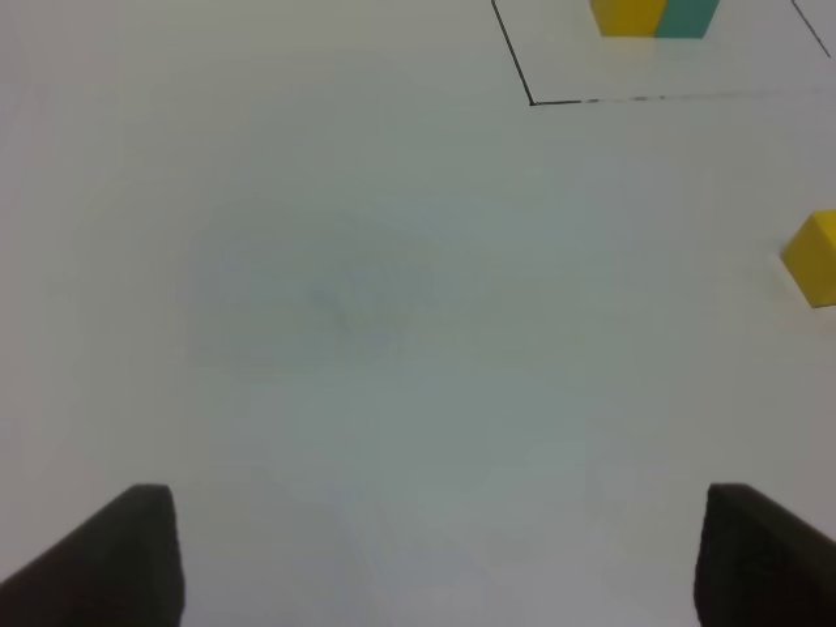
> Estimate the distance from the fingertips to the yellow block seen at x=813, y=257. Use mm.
377
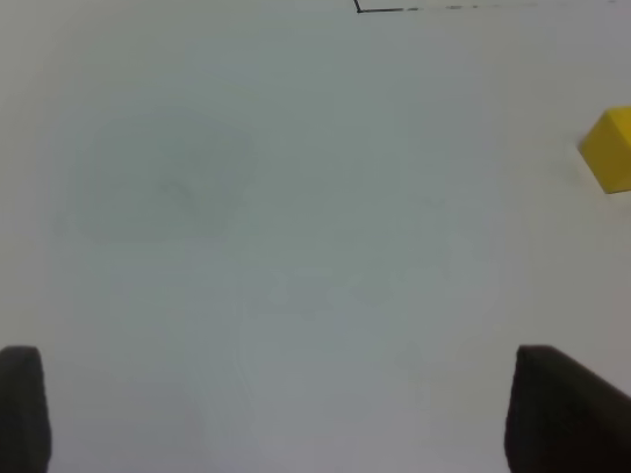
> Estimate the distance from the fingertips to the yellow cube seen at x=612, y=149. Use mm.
373
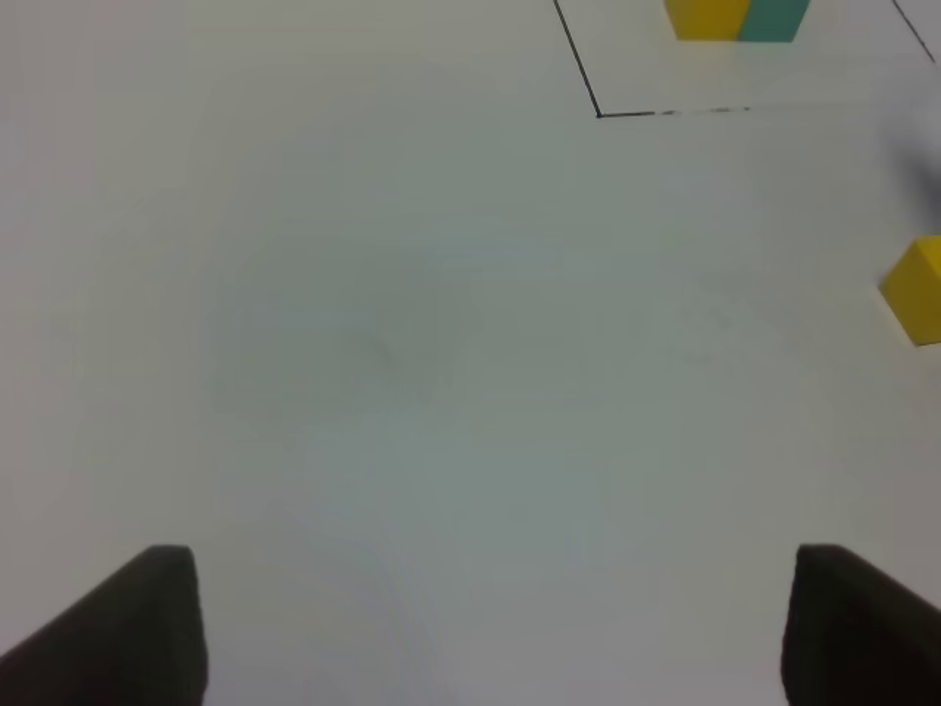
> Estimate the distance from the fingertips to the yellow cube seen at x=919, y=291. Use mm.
374
